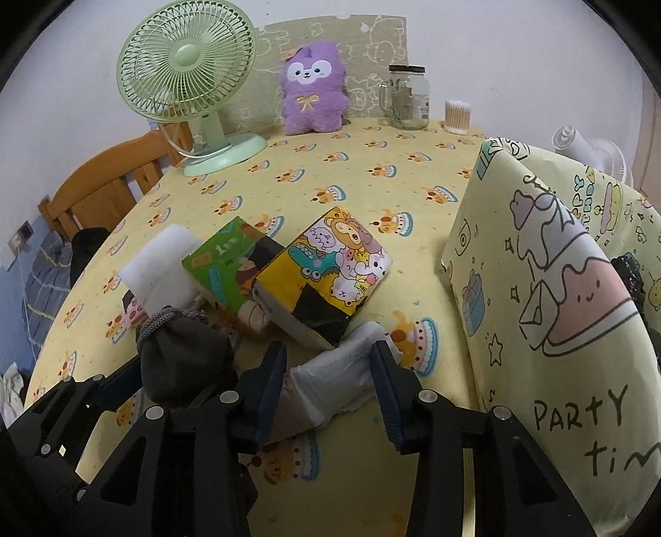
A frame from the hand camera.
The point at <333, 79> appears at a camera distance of 14.8 inches.
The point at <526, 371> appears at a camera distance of 2.4 inches.
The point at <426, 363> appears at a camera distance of 5.0 inches.
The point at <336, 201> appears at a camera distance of 9.6 inches.
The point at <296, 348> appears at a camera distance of 5.6 inches.
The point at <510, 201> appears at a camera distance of 2.8 inches.
